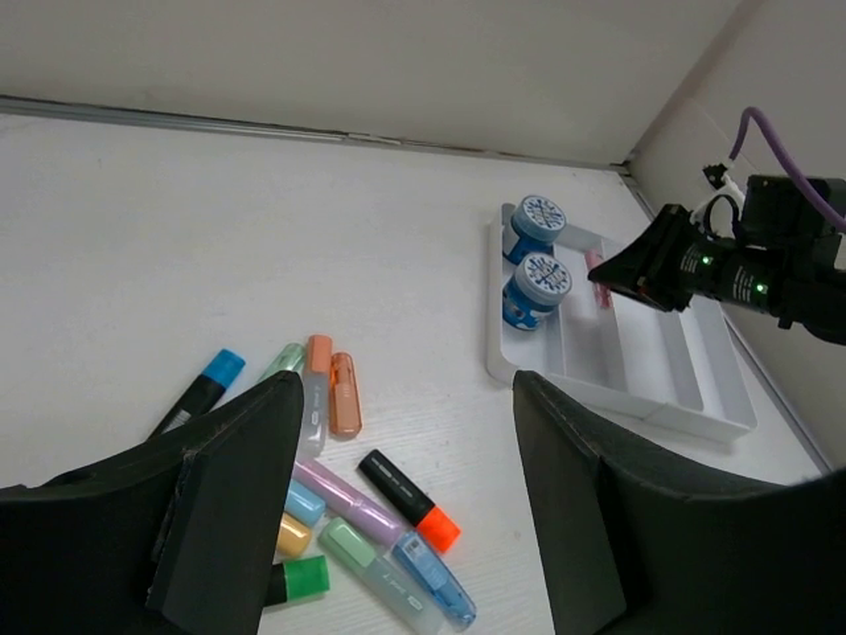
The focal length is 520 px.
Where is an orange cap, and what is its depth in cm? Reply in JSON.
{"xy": [436, 528], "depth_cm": 43.0}
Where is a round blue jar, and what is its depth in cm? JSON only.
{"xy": [536, 224], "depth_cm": 62.6}
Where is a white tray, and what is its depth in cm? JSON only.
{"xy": [636, 360], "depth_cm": 64.9}
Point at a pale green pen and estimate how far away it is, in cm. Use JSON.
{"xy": [292, 357], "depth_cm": 48.2}
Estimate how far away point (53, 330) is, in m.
0.43
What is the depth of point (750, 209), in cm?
43.5
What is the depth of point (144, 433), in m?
0.41
